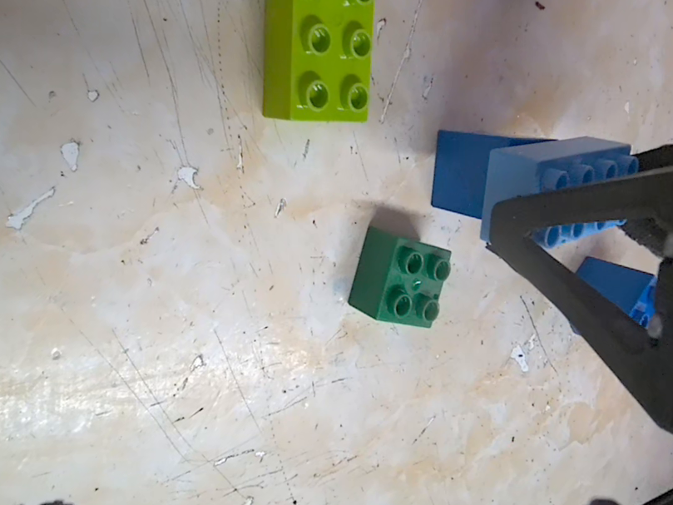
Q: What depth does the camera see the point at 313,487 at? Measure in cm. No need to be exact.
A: About 24cm.
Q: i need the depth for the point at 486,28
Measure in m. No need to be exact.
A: About 0.24m.
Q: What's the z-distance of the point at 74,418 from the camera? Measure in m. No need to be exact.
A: About 0.18m.
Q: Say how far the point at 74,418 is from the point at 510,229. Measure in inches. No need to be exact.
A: About 6in.
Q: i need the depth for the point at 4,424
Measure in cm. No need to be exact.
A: About 16cm.
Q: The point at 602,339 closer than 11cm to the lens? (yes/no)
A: No.
